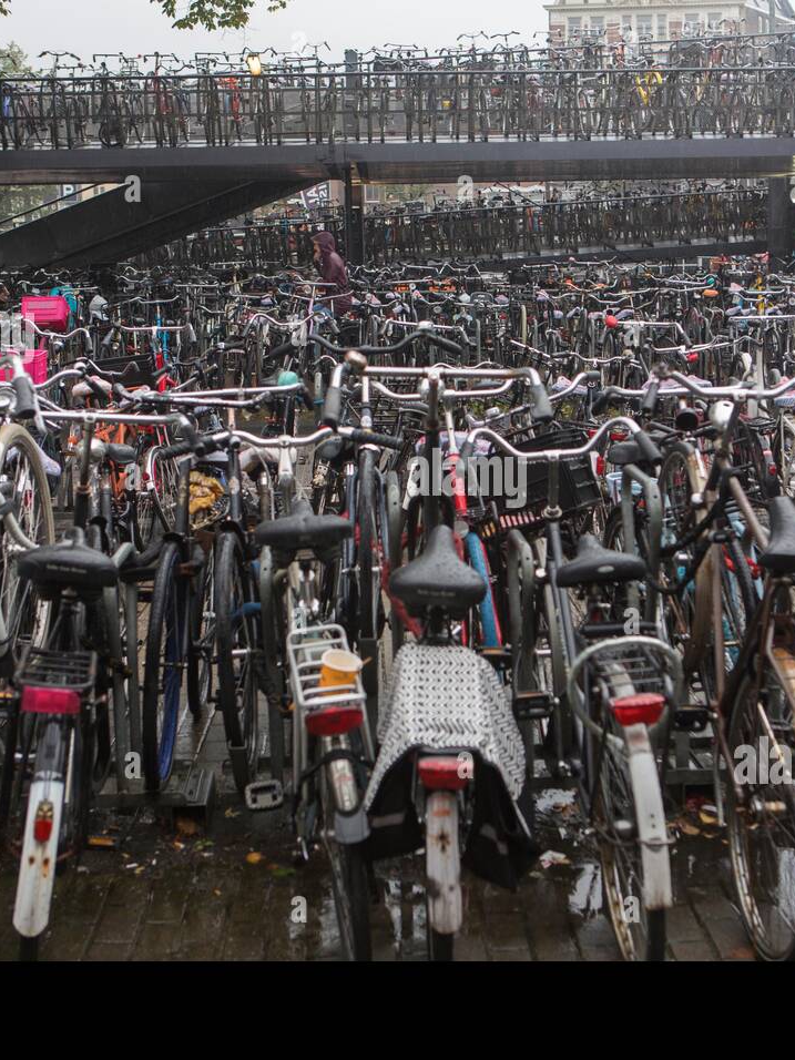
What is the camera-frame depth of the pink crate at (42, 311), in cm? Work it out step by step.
Opposite edges: (20, 312), (71, 312)
Actual size across the line of sight ≈ 38.5 cm
Size in the image = 71 - 20 = 51 px
Focal length ≈ 1300 px
Distance = focal length * actual size / size in the image = 1300 * 38.5 / 51 = 981.4 cm
